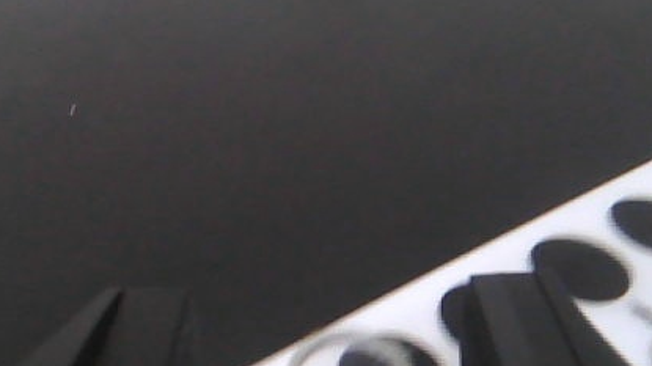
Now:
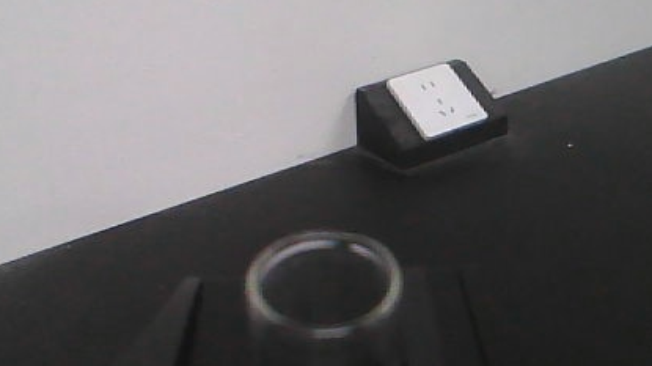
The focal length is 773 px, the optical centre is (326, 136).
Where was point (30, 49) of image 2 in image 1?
out of view
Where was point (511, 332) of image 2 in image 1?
[482, 46]
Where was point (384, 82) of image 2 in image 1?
out of view
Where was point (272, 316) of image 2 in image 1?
on the gripper
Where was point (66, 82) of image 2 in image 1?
out of view
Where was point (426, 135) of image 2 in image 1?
out of view
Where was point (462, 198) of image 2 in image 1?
out of view
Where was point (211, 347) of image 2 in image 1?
on the gripper
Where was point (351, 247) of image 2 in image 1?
on the gripper
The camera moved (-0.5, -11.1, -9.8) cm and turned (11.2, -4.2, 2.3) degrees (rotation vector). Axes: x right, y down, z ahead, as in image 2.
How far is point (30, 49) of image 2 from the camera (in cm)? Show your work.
Match in image 1: out of view, so can't triangulate
Depth by eye ~ 66.7 cm
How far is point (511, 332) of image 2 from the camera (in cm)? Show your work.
Match in image 1: (482, 46)
Lens distortion: small
With the camera's turn undone = (482, 46) rotated by (-11.2, 4.2, -2.3) degrees = (541, 190)
Disparity in y = 190 - 332 = -142 px
Pixels from centre = 190 - 136 = 54 px
Depth = (focal length * move down - pixels from centre * move ahead) / disparity = (773 * (-11.1) - 54 * (-9.8)) / (-142) = (-8580.3 - (-529.2)) / (-142) = -8051.1 / (-142) = 56.7 cm
